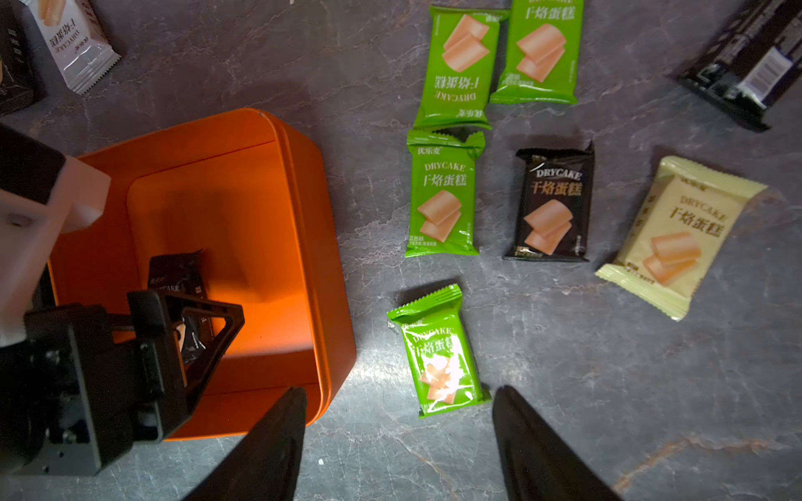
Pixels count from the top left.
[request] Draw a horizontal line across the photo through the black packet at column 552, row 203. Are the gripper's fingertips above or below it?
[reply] In the photo, the gripper's fingertips are below the black packet at column 552, row 203.
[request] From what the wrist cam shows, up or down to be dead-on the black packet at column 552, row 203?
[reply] Up from the camera's view.
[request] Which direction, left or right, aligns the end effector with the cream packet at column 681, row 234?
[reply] Confirmed: right.
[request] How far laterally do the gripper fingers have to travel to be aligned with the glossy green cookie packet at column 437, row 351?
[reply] 28 mm to the right to line up with the glossy green cookie packet at column 437, row 351.
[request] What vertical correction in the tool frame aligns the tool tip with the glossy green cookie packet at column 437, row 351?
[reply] The TCP, moving up or down in the gripper's frame to center on the glossy green cookie packet at column 437, row 351, needs to go 64 mm down.
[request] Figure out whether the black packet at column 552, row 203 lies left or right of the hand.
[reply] It's right for the black packet at column 552, row 203.
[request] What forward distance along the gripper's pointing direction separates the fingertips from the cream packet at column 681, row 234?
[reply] About 95 mm, forward only.
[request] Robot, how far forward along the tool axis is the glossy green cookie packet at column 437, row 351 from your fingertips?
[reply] 85 mm along the approach axis.
